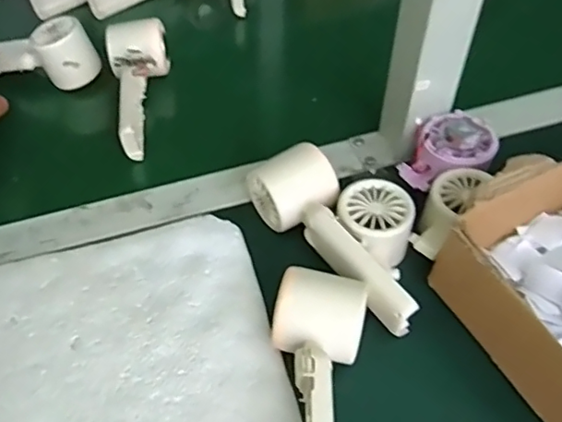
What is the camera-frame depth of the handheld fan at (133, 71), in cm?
54.7
